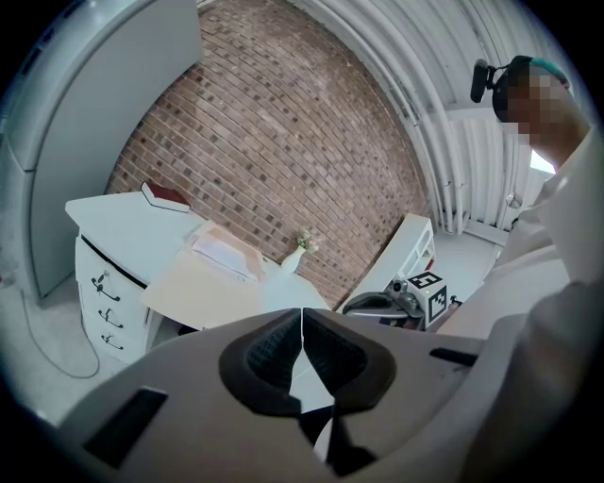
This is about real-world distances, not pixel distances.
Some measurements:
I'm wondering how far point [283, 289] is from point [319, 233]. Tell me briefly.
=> 23 in
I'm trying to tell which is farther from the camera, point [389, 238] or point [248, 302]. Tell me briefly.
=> Point [389, 238] is further away.
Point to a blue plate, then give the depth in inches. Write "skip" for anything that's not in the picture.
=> skip
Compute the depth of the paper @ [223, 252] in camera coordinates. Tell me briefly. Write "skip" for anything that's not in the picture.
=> Looks like 25 in.
